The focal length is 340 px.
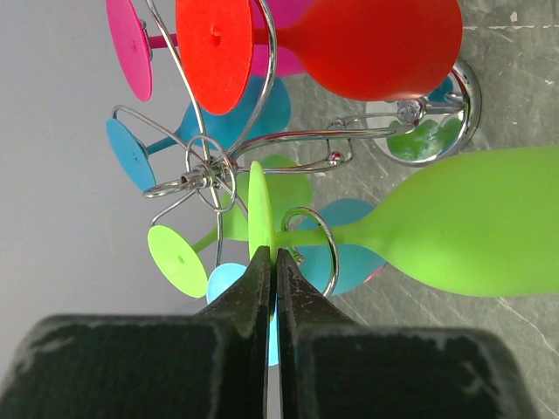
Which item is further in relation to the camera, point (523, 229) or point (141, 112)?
point (141, 112)

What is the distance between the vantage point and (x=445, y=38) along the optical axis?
0.716 ft

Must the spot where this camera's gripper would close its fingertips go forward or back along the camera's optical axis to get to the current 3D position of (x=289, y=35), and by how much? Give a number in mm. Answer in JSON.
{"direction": "forward", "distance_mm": 41}

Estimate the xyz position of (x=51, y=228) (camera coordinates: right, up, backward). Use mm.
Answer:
(-348, -25, -518)

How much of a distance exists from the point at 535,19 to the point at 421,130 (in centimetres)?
14.7

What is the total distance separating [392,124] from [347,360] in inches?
17.88

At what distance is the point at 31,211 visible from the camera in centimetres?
49.3

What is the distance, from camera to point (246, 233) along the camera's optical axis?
342 mm

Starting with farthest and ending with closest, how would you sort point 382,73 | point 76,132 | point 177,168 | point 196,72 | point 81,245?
point 177,168, point 81,245, point 76,132, point 382,73, point 196,72

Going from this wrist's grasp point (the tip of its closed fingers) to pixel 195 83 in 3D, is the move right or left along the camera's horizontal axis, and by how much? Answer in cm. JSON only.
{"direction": "left", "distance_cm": 4.7}

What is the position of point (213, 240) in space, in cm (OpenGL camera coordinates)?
(-6.2, -2.7, -32.6)

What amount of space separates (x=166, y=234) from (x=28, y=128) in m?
0.323

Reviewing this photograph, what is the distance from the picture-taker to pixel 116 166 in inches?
22.09

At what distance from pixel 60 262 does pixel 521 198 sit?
61.0 cm

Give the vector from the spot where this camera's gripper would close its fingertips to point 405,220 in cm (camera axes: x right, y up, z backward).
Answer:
(5.8, 1.5, -1.1)

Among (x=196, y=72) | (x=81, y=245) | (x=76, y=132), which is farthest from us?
(x=81, y=245)

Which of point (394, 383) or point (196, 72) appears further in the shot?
point (196, 72)

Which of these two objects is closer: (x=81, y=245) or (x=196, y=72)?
(x=196, y=72)

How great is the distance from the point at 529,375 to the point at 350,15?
0.508 meters

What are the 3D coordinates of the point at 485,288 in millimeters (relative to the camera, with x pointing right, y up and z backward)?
(98, -37, -162)

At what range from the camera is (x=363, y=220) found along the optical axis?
169 millimetres

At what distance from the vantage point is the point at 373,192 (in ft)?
1.746

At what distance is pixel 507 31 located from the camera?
1.141 ft

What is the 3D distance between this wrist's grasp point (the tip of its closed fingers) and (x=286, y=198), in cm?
21.8

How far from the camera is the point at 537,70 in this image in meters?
0.340

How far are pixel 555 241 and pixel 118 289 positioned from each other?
25.78 inches

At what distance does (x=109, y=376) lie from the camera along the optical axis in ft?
0.100
